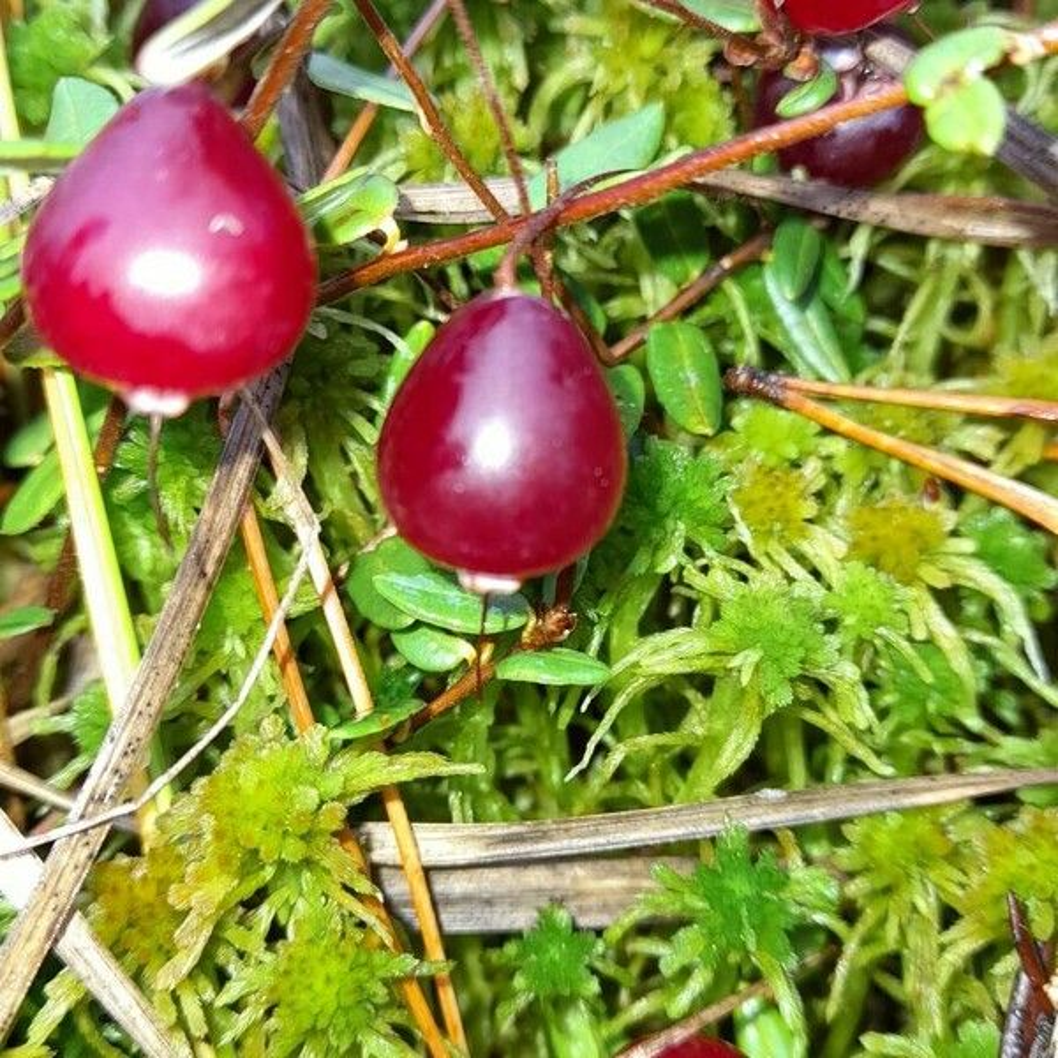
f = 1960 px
Estimate the red cranberry berry at pixel (168, 254)'s real width, not how big it looks in the image. In m, please. -> 0.012
